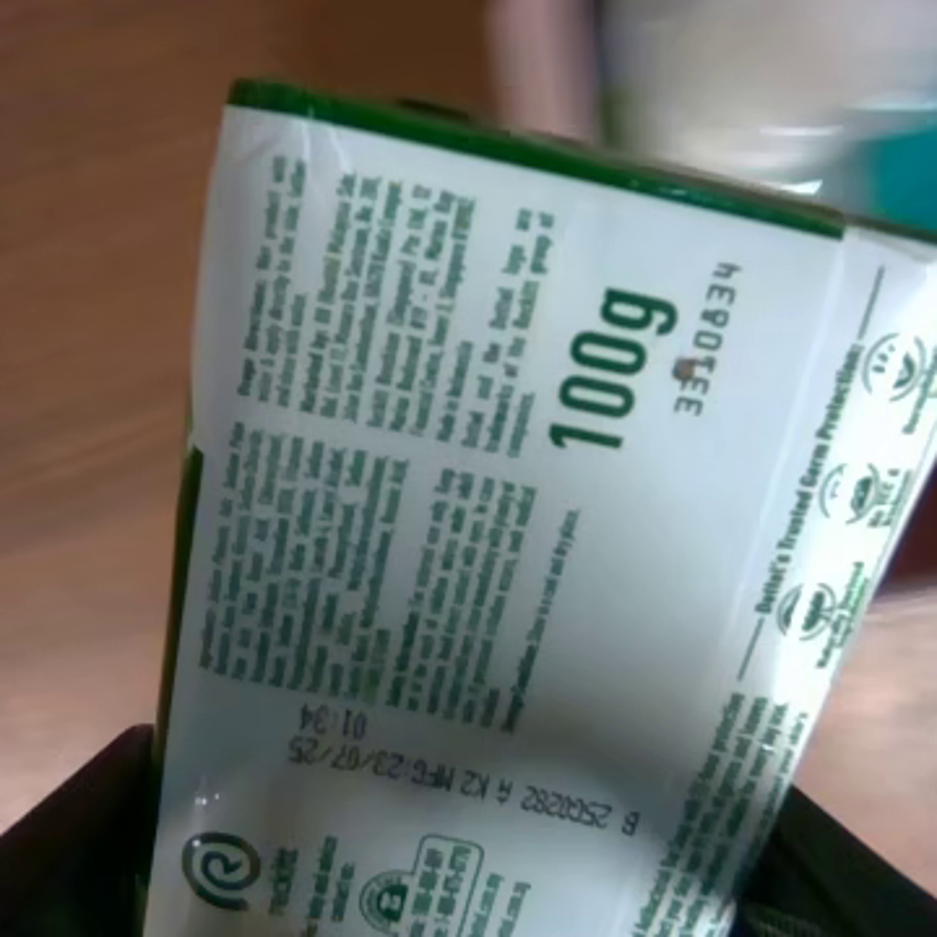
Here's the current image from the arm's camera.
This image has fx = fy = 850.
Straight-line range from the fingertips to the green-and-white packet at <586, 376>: 5.4 centimeters.
